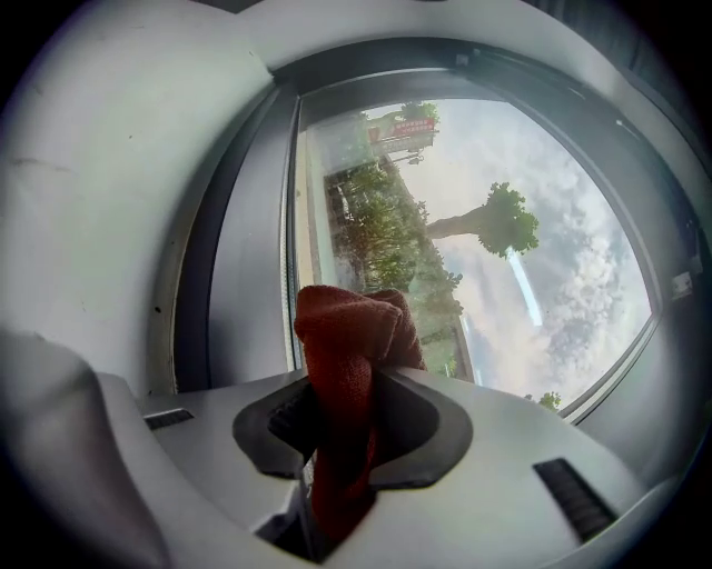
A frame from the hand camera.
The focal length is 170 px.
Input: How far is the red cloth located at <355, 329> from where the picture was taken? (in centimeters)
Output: 8.1 centimeters
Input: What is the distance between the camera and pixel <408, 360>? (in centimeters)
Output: 8.6 centimeters
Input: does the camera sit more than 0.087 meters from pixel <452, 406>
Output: no
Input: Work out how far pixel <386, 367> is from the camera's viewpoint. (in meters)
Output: 0.083 meters
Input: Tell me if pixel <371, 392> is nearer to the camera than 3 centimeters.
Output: no
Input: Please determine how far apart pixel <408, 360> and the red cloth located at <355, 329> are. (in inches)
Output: 1.4 inches
